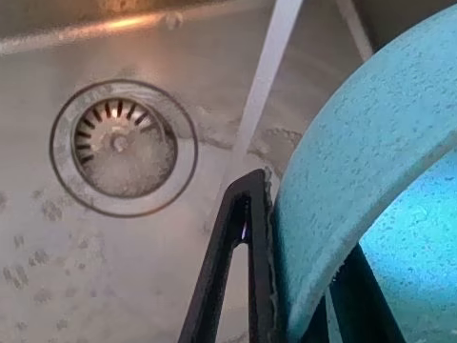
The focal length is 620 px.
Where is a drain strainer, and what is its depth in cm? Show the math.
Pixel: (124, 148)
Edge pixels: (51, 148), (196, 148)
Apparent size = 196 - 51 = 145 px
Actual size ~ 12.3 cm
Distance from the camera = focal length * actual size / apparent size = 620 * 12.3 / 145 = 52.6 cm
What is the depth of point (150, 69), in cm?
54.6
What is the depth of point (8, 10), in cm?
46.9
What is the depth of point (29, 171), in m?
0.51
